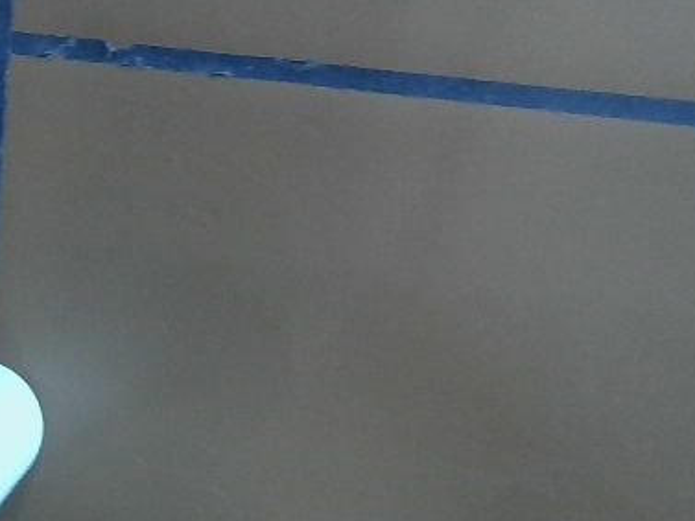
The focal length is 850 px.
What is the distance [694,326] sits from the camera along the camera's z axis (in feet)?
1.13

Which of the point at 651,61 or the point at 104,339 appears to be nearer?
the point at 651,61

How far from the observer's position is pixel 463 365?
0.36 meters

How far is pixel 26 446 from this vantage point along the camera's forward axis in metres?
0.35

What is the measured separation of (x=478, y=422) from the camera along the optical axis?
35.8 centimetres

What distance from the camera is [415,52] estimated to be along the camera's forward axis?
344 mm

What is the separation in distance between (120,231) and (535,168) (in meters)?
0.18

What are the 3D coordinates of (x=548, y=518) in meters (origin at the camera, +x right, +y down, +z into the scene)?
(0.083, 0.107, 0.359)

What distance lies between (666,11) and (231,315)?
215mm

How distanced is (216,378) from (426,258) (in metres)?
0.10

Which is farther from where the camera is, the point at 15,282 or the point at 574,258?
the point at 15,282

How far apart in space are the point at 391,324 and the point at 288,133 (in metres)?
0.09

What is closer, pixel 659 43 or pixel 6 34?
pixel 659 43

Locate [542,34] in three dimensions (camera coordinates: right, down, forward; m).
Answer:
(0.078, -0.091, 0.339)

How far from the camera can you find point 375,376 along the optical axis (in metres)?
0.36

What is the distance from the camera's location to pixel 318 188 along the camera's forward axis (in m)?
0.35

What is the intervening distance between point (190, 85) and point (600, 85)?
6.58 inches

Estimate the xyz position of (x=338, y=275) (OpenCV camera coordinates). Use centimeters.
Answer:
(-0.4, 0.6, 35.7)

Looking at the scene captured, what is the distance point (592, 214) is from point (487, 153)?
49 millimetres

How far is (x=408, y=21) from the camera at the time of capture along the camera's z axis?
343 millimetres

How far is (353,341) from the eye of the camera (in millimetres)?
359
